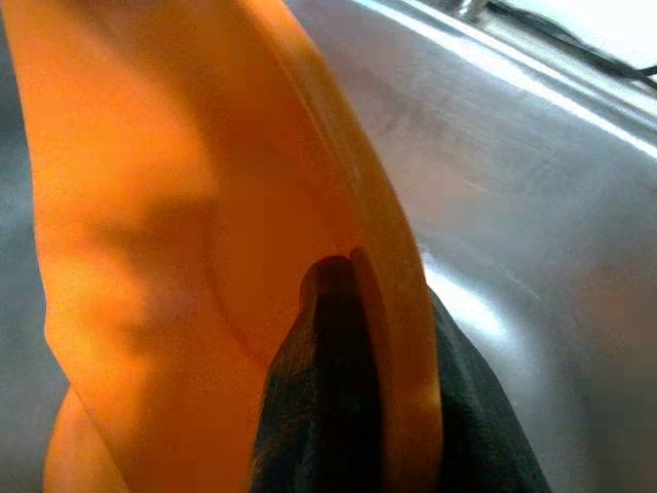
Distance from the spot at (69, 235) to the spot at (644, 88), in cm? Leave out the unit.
40.2

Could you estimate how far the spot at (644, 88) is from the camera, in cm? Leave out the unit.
31.9

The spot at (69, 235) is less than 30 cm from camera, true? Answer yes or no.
Yes

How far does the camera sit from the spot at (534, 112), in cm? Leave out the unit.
25.7

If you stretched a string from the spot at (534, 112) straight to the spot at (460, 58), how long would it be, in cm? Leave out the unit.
5.8

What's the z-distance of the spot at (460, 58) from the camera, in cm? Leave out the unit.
25.4

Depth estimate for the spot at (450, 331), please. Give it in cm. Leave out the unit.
6.5

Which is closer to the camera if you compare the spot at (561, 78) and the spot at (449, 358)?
spot at (449, 358)

